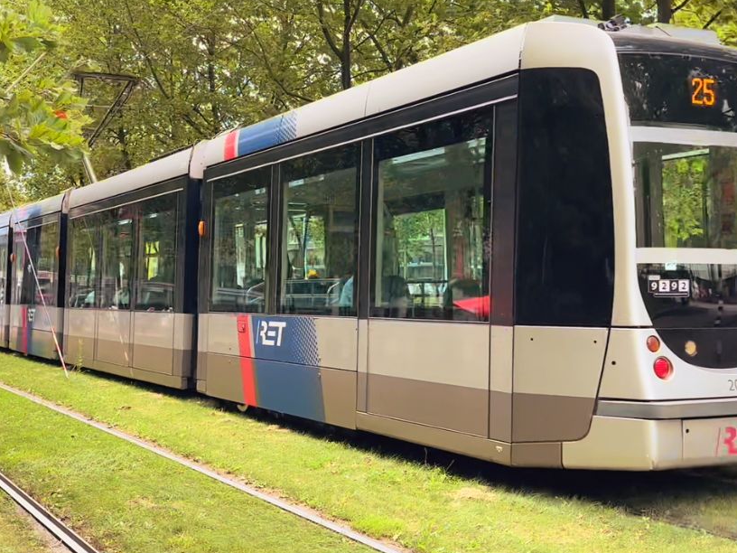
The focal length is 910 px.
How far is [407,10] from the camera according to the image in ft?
55.9

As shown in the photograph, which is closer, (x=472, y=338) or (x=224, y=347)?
(x=472, y=338)

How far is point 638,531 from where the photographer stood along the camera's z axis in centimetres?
534

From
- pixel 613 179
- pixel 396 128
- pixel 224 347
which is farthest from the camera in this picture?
pixel 224 347

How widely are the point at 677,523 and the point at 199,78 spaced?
18.4 metres

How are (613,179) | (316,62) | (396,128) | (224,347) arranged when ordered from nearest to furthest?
(613,179), (396,128), (224,347), (316,62)

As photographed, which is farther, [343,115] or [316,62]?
[316,62]

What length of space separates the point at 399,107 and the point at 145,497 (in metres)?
3.56

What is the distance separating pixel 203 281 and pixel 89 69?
1336cm

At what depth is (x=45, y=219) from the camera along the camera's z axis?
17.0m

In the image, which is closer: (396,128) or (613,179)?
(613,179)

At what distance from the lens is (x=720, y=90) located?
6306mm

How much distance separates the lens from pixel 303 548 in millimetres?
5071

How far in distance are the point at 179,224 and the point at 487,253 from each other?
20.1ft

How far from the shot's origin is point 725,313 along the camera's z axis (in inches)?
240

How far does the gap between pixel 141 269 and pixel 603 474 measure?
7.85 meters

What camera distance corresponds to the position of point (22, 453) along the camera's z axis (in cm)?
804

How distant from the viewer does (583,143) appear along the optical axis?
20.1 ft

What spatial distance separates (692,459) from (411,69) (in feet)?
12.3

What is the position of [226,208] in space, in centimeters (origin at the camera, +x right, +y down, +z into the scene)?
(-162, -78, 1042)

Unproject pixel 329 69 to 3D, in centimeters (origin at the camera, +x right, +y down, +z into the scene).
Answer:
(-81, -428, 1871)

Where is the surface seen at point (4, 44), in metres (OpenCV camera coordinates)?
(-2.19, -1.39, 5.50)

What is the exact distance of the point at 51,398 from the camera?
11915 mm
